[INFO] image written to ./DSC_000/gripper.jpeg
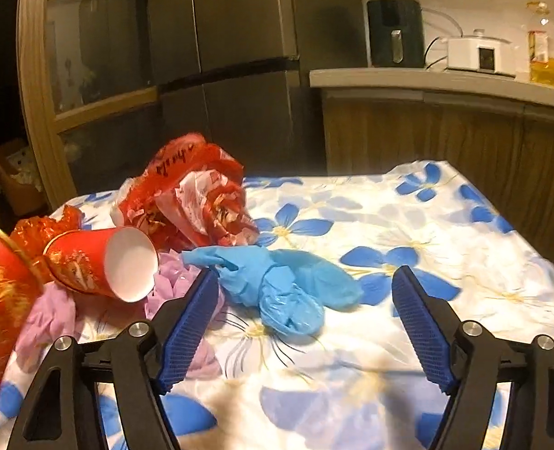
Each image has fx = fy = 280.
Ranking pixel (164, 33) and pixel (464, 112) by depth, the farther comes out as pixel (164, 33).
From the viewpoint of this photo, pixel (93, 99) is 37.2 inches away.
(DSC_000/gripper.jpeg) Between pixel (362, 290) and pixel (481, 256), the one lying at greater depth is pixel (481, 256).
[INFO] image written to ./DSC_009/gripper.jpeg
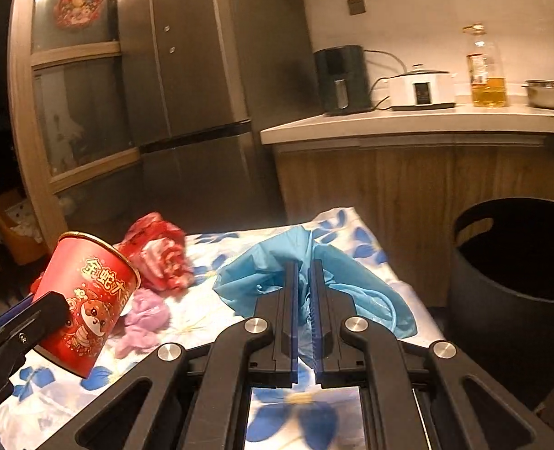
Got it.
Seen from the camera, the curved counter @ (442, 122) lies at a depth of 25.5 inches.
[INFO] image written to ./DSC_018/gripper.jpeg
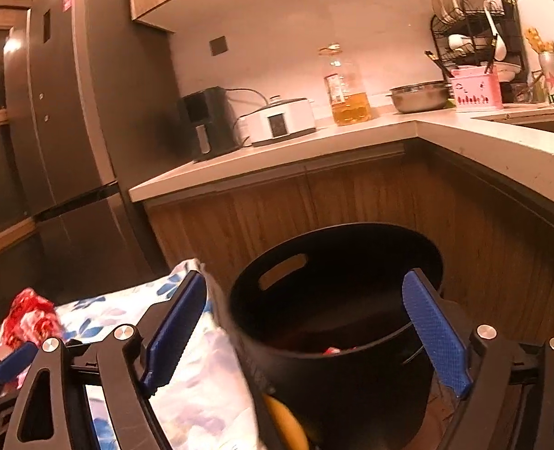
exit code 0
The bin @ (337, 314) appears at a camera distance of 15.5 inches.
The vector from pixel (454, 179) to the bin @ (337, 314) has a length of 16.0 inches.
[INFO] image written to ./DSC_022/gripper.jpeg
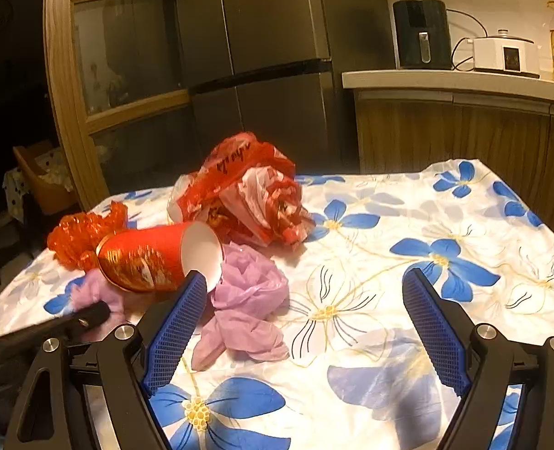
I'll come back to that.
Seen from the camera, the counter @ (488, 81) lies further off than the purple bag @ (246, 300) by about 12.8 inches.
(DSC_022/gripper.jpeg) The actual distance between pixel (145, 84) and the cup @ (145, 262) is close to 48.7 inches.
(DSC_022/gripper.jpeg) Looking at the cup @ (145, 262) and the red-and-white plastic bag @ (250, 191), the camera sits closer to the cup.
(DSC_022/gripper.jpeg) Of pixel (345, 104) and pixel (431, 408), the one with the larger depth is pixel (345, 104).
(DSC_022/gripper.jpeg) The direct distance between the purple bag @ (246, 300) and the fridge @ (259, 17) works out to 35.1 inches.
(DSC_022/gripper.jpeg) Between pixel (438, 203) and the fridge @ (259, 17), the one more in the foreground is pixel (438, 203).
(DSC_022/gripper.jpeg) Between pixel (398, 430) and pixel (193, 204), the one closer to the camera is pixel (398, 430).
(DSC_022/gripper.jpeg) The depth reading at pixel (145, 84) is 42.8 inches.
